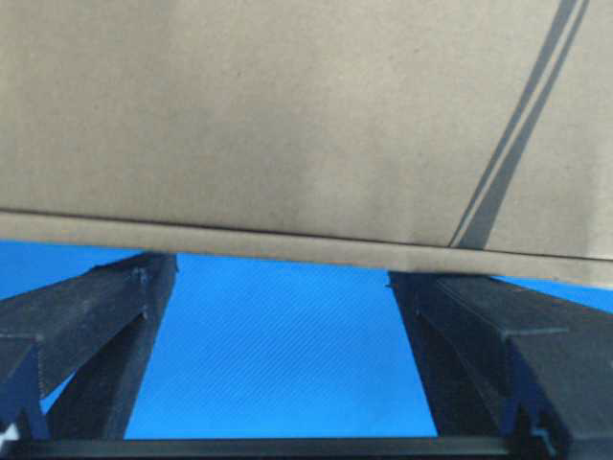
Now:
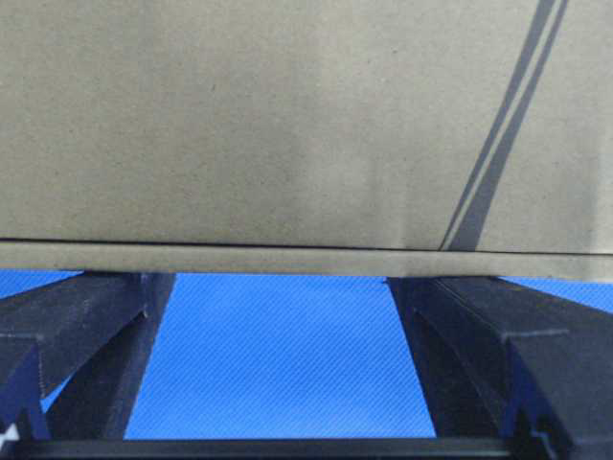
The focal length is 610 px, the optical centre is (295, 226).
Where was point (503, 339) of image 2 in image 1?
on the gripper
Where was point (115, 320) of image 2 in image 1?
on the gripper
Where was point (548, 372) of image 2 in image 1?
on the gripper
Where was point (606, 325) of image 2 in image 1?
on the gripper
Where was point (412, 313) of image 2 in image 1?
on the gripper
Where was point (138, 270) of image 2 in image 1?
moved
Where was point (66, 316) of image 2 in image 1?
on the gripper
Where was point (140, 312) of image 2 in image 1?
on the gripper
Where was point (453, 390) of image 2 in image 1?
on the gripper
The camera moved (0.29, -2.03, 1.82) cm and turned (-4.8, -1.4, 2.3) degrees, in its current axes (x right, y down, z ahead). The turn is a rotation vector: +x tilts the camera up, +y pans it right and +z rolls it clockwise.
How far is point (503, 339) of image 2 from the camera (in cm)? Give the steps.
Same point in image 1: it moves with the camera, so can't triangulate
Estimated depth ≈ 9.6 cm
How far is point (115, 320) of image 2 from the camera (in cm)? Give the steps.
Same point in image 1: it moves with the camera, so can't triangulate
Estimated depth ≈ 12.2 cm
